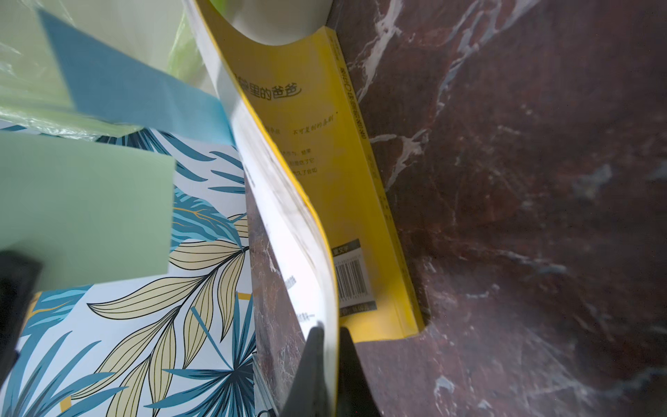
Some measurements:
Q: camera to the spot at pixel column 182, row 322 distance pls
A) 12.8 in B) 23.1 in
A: B
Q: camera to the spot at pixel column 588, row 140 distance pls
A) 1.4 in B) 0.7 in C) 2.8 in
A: C
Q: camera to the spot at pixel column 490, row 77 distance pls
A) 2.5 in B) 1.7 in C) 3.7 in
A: C
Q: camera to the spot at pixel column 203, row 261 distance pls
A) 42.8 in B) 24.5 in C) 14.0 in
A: B
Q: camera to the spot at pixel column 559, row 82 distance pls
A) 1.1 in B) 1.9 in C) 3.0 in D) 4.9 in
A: C
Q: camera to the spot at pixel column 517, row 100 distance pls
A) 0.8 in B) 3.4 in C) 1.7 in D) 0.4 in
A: B
